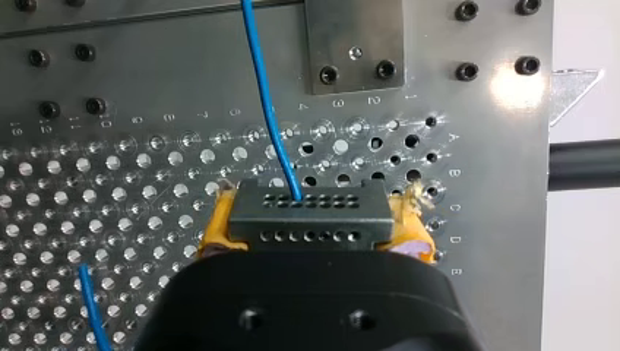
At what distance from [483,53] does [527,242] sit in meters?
0.110

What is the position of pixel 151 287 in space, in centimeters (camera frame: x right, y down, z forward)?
(-10.4, 7.0, 29.0)

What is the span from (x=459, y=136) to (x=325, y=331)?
19.9cm

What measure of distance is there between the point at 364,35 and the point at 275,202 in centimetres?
14.6

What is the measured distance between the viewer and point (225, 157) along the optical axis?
26.3cm

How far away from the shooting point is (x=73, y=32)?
0.256m

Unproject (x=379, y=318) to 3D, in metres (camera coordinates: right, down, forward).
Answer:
(0.012, 0.023, 0.072)

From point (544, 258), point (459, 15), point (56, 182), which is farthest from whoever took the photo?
point (56, 182)

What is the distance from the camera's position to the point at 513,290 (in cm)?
26.1

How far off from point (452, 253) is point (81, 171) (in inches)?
9.21

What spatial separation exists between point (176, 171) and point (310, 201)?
169mm

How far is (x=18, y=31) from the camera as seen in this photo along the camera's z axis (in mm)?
259

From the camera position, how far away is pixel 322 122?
25.1 cm

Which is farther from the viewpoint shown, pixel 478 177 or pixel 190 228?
pixel 190 228

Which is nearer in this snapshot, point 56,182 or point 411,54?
point 411,54

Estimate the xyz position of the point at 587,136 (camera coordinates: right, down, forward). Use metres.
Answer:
(0.173, -0.027, 0.273)

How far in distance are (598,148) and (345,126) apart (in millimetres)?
159

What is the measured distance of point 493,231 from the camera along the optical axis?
0.836 feet

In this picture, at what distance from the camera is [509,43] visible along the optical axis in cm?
23.0

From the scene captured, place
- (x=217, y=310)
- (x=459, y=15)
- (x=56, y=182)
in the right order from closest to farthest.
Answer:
(x=217, y=310), (x=459, y=15), (x=56, y=182)

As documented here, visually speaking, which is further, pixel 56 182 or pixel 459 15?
pixel 56 182

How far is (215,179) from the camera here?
0.267 m

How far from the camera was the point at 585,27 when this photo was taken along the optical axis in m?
0.256
